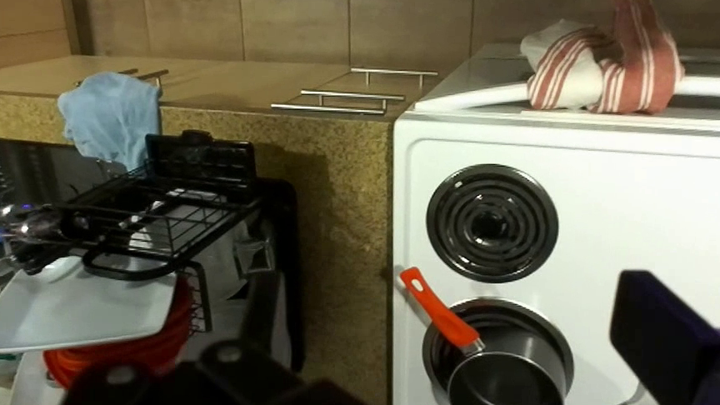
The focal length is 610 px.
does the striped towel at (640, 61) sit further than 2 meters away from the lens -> No.
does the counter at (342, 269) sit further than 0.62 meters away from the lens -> Yes.
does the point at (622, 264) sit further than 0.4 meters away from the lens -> Yes.
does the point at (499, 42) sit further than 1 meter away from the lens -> Yes.
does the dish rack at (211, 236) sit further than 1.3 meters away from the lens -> No.
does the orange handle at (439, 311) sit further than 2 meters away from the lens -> No.
